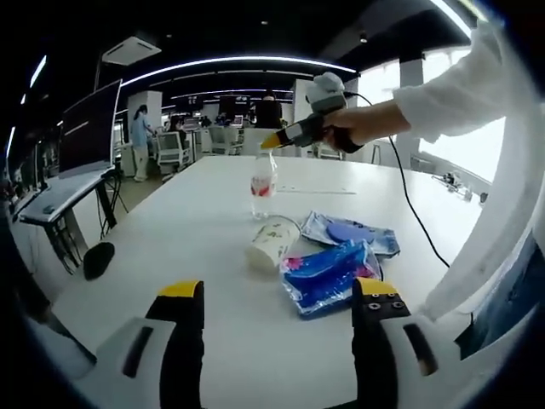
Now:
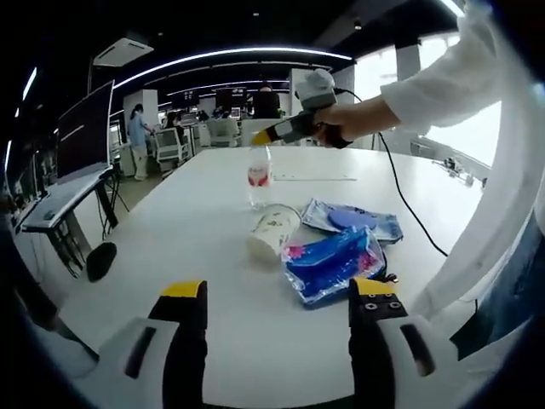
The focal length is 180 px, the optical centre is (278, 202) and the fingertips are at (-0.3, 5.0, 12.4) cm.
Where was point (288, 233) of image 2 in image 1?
[288, 244]
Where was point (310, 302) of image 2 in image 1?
[307, 312]
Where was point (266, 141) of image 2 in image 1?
[276, 145]
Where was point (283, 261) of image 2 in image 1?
[282, 272]
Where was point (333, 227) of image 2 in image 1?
[331, 240]
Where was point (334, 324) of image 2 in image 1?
[331, 333]
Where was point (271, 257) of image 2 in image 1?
[269, 268]
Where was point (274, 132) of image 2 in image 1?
[284, 135]
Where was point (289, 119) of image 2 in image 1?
[298, 122]
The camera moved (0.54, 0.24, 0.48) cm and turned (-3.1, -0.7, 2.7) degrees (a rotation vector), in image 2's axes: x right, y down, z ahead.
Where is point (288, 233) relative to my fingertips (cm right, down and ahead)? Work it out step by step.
Same point in image 1: (288, 244)
Lens distortion: small
Corrected for the turn = (288, 244) rotated by (3.1, 0.7, -2.7) degrees = (292, 233)
Parallax in x = 292 - 288 = 4 px, too small to triangulate
Estimated depth ~ 27.4 cm
Right of the camera ~ 1.7 cm
Down from the camera ~ 4.7 cm
Offset = (right, down, depth) - fingertips = (1.7, 4.7, 27.4) - (-0.3, 5.0, 12.4) = (2.0, -0.3, 15.0) cm
Would closing now pinch that exact spot? no
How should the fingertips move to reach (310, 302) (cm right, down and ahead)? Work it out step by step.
Same point in image 1: (307, 312)
Lens distortion: too large to triangulate
Estimated depth ~ 20.2 cm
Right of the camera ~ 4.1 cm
Down from the camera ~ 12.6 cm
Offset = (right, down, depth) - fingertips = (4.1, 12.6, 20.2) - (-0.3, 5.0, 12.4) = (4.4, 7.6, 7.8) cm
Would closing now pinch that exact spot? no
